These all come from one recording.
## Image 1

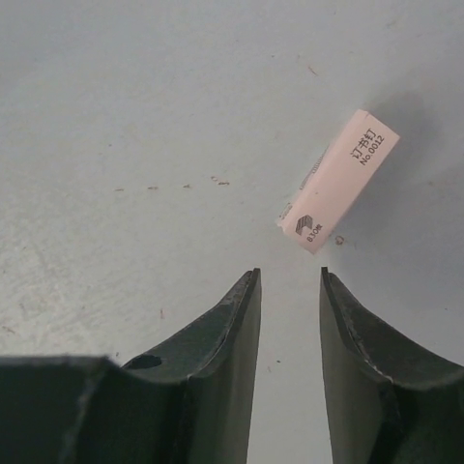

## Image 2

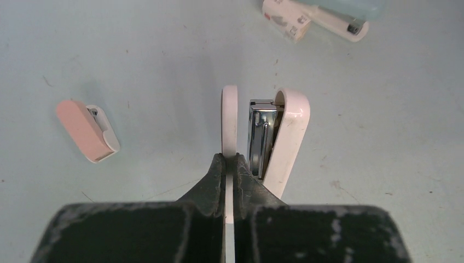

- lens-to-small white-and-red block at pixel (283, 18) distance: 25.7 centimetres
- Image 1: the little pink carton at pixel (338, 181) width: 1.9 centimetres
